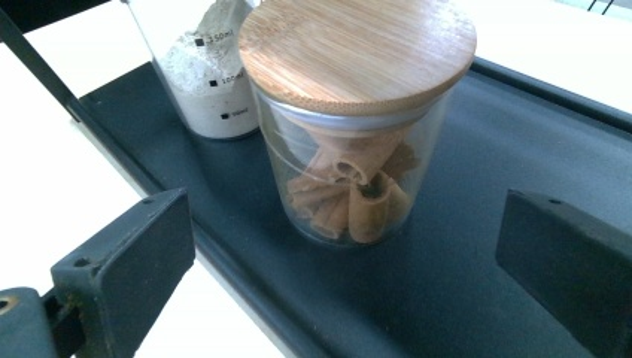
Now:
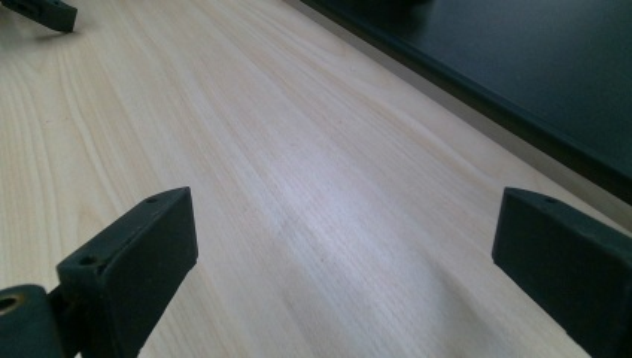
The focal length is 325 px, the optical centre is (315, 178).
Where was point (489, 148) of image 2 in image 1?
out of view
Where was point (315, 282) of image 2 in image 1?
out of view
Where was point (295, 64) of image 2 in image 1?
out of view
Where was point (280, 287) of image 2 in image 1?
out of view
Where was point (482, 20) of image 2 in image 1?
[489, 305]
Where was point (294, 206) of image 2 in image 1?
out of view
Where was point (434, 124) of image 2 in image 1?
out of view
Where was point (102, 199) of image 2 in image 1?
out of view
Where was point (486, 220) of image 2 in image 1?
out of view
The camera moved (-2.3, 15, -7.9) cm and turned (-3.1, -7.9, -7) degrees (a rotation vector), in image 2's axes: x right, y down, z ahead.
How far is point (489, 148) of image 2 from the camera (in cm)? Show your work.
In image 1: out of view, so can't triangulate
Estimated depth ≈ 15.4 cm
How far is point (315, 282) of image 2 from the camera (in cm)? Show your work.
In image 1: out of view, so can't triangulate
Estimated depth ≈ 12.5 cm
